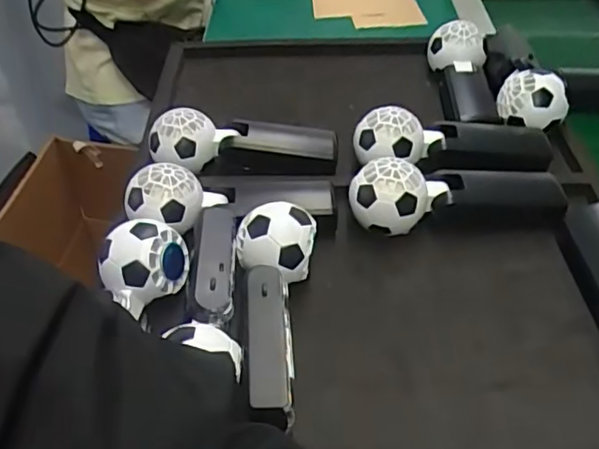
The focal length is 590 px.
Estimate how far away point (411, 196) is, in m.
0.464
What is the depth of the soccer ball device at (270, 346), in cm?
40.6
